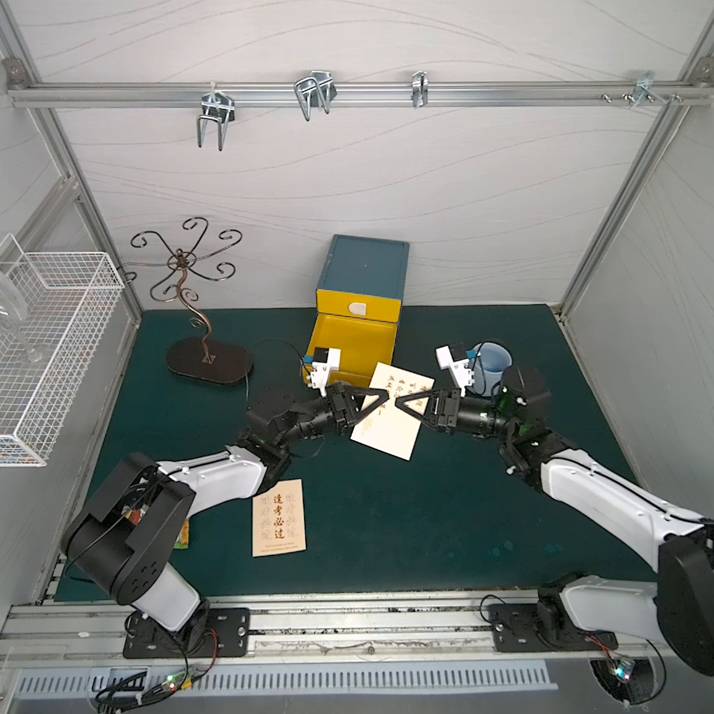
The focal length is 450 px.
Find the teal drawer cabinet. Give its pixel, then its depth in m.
(359, 265), 1.027 m
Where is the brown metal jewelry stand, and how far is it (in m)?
(210, 360), 1.112 m
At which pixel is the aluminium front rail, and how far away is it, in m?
(59, 634), 0.768 m
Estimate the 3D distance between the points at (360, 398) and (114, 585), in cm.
43.4
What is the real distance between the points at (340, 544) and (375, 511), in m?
0.10
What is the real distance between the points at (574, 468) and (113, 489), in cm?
55.4
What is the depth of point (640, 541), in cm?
48.5
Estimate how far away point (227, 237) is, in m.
0.91
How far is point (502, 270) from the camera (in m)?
1.18
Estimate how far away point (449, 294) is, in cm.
121.5
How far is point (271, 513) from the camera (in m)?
0.88
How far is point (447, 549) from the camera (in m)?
0.84
